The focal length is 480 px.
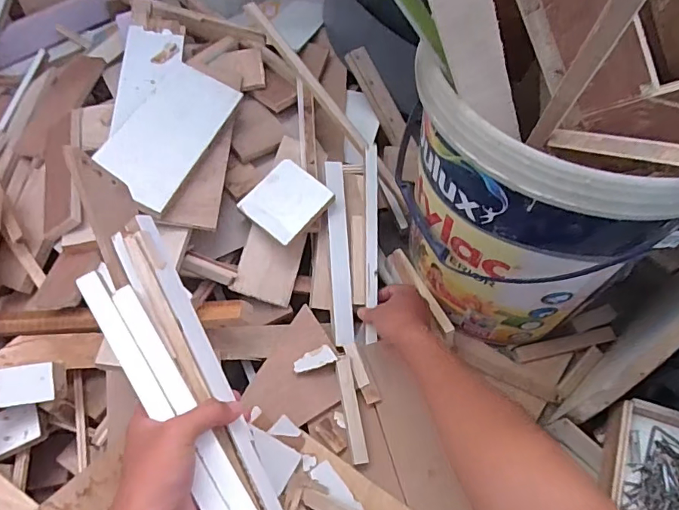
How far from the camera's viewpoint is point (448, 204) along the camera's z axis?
49.0cm

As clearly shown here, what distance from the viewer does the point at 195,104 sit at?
635 millimetres

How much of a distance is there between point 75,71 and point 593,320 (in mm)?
875

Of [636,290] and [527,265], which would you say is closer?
[527,265]

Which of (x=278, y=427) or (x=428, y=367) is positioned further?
(x=278, y=427)

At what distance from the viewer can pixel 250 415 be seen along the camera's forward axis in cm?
56.5

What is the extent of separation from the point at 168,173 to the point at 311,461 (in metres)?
0.382

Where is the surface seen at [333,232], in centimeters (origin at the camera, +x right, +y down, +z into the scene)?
(-0.8, -3.0, 65.1)

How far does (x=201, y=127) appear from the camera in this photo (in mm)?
620

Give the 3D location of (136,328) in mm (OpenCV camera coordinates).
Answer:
(-158, 57, 375)

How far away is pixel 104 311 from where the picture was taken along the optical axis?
369 mm

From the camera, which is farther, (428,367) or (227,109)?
(227,109)

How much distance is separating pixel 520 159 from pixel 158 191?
41.2 cm

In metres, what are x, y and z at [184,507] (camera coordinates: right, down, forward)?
(-0.105, 0.171, 0.325)

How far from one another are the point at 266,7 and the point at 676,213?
0.863 meters

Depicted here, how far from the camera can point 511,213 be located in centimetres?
42.6

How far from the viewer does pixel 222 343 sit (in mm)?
597

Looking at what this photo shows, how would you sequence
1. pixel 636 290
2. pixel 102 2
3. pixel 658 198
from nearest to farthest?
pixel 658 198, pixel 636 290, pixel 102 2

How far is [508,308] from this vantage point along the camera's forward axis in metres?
0.567

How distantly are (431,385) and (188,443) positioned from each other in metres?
0.230

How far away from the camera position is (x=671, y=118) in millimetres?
352

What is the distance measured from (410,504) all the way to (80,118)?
66.4cm

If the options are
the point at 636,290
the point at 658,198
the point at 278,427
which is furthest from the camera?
the point at 636,290
